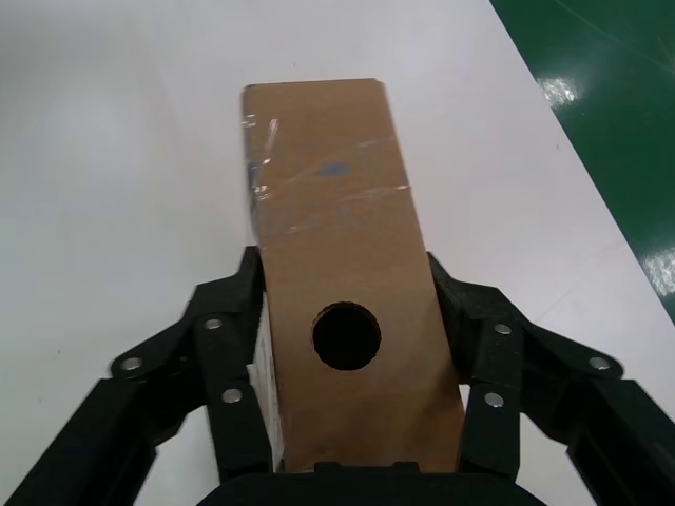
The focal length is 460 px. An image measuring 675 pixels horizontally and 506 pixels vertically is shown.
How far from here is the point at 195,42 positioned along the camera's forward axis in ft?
1.48

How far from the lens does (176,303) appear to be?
1.147 ft

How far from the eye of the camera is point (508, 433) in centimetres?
8.5

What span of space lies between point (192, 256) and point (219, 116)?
5.57 inches

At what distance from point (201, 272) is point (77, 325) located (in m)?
0.10

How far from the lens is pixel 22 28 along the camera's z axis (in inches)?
16.84

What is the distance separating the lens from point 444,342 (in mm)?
136

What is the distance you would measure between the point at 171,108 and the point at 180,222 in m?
0.12

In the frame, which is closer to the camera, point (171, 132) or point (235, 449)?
point (235, 449)

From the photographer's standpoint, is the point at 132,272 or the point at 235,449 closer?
the point at 235,449

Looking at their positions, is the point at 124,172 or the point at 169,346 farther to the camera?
the point at 124,172

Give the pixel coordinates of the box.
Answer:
(327, 211)

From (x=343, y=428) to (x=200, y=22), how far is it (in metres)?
0.46

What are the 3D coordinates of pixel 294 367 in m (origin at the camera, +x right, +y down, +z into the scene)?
(-0.012, 0.032, 0.129)

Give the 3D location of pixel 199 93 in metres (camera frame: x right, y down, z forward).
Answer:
(-0.130, -0.151, 0.427)

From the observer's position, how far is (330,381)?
128 millimetres

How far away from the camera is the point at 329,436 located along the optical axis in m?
0.12

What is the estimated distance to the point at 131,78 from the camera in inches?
16.64
